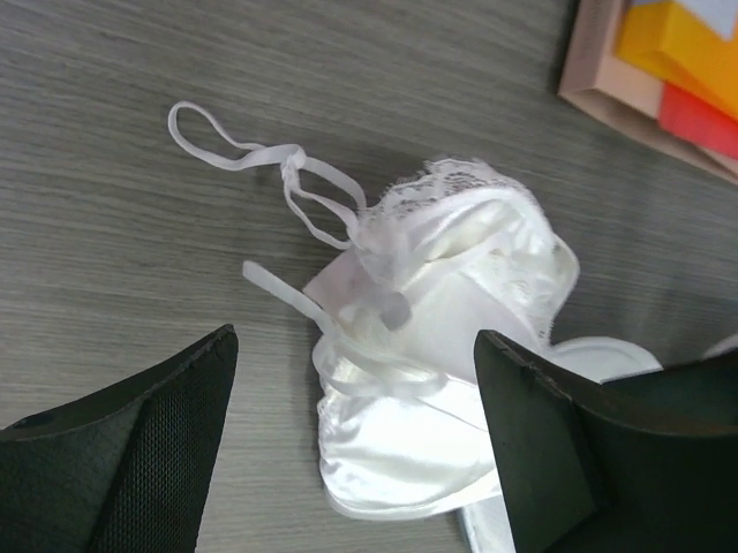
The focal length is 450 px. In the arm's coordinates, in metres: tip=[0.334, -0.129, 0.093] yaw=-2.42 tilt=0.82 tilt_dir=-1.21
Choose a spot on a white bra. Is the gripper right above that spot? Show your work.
White bra: pixel (457, 256)
Going straight down, the gripper lands at: (331, 316)
Offset right in the picture ≈ 0.058 m
Offset up in the picture ≈ 0.022 m
Picture right, in the arm's axes = (cos(yaw), sin(yaw)) = (cos(-2.42), sin(-2.42)) = (-0.751, -0.661)
Picture up, in the arm's axes = (-sin(yaw), cos(yaw)) = (0.661, -0.751)
Move = offset right * picture right + offset up * picture up = 0.058 * (-0.751, -0.661) + 0.022 * (0.661, -0.751) = (-0.029, -0.055) m
Target = tip + move = (0.334, -0.129) + (-0.029, -0.055) = (0.305, -0.184) m
Distance to move = sqrt((-0.029)^2 + (-0.055)^2) = 0.062 m
Lined up (within 0.02 m)? 0.062 >= 0.02, so no
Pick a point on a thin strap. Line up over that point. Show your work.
Thin strap: pixel (288, 156)
Going straight down, the gripper lands at: (331, 316)
Offset right in the picture ≈ -0.007 m
Offset up in the picture ≈ 0.068 m
Picture right, in the arm's axes = (cos(yaw), sin(yaw)) = (cos(-2.42), sin(-2.42)) = (-0.751, -0.661)
Picture up, in the arm's axes = (-sin(yaw), cos(yaw)) = (0.661, -0.751)
Move = offset right * picture right + offset up * picture up = -0.007 * (-0.751, -0.661) + 0.068 * (0.661, -0.751) = (0.050, -0.046) m
Target = tip + move = (0.334, -0.129) + (0.050, -0.046) = (0.384, -0.175) m
Distance to move = sqrt(0.050^2 + (-0.046)^2) = 0.068 m
Lined up before the move (within 0.02 m)? 0.068 >= 0.02, so no
